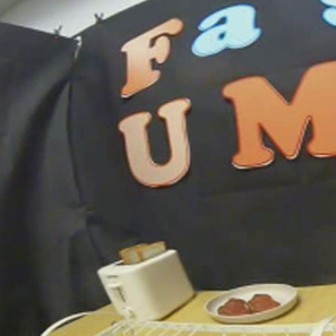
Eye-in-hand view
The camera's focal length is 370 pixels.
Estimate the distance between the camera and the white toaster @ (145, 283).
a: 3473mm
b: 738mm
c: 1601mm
b
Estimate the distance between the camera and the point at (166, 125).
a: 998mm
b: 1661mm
a
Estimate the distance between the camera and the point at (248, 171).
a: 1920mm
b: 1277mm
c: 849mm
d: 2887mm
c
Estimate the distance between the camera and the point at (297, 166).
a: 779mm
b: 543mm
a
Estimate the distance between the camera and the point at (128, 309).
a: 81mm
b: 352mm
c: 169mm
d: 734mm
d
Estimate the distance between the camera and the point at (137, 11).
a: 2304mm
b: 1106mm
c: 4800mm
b
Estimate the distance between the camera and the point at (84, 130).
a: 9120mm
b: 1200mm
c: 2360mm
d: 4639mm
b
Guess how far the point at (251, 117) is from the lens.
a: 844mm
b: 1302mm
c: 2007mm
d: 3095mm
a
